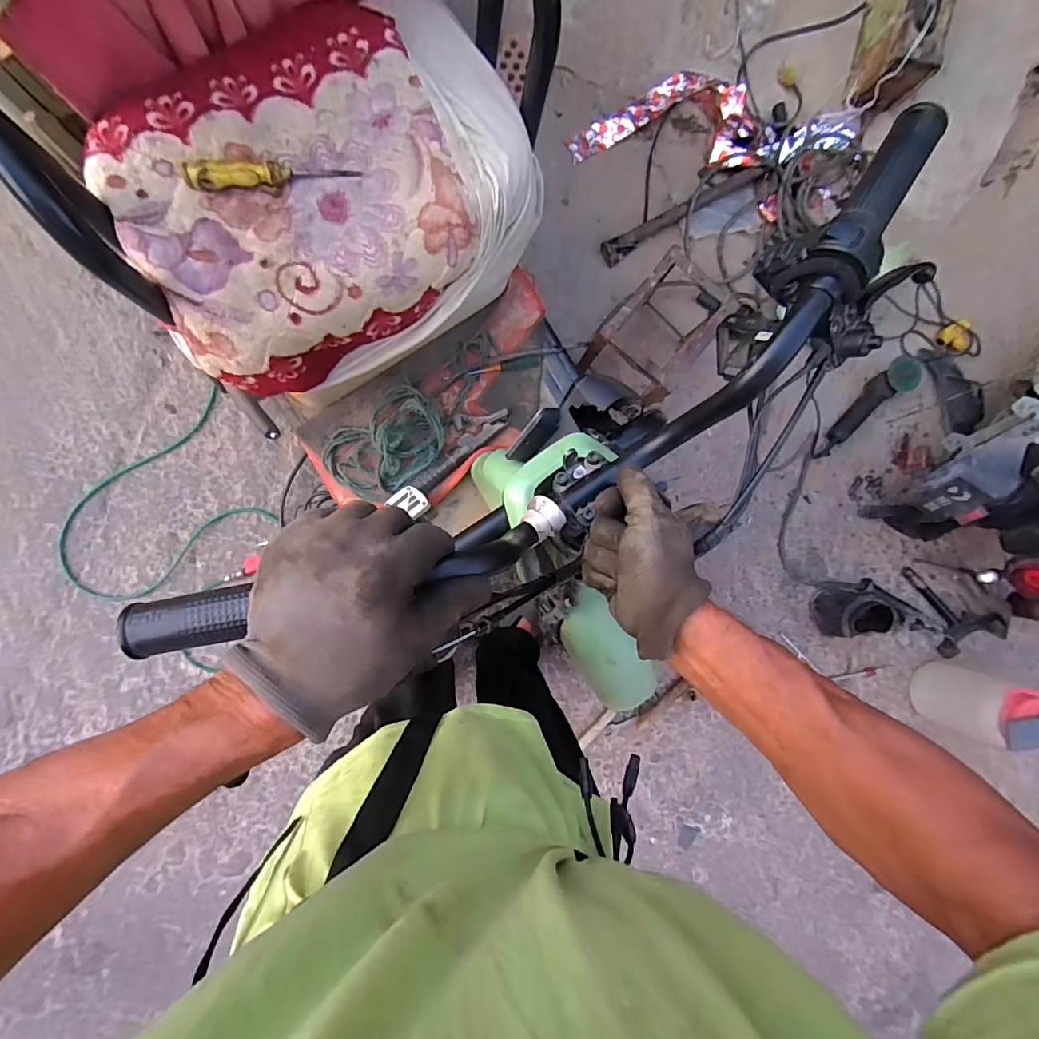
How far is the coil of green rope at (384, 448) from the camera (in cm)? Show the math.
Opposite edges: (334, 478), (437, 400)
True span across the view ≈ 26.5 cm
Span in the image = √((437 - 334)² + (478 - 400)²) = 129 px
Focal length ≈ 500 px
Distance = focal length × true span / span in the image = 500 × 26.5 / 129 = 102.7 cm
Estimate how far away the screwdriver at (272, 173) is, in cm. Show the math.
Opposite edges: (183, 175), (362, 175)
True span across the view ≈ 22.7 cm
Span in the image = 362 - 183 = 179 px
Distance = focal length × true span / span in the image = 500 × 22.7 / 179 = 63.4 cm
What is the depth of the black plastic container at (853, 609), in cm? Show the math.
Opposite edges: (809, 611), (897, 618)
True span across the view ≈ 24.6 cm
Span in the image = √((897 - 809)² + (618 - 611)²) = 88 px
Distance = focal length × true span / span in the image = 500 × 24.6 / 88 = 139.8 cm
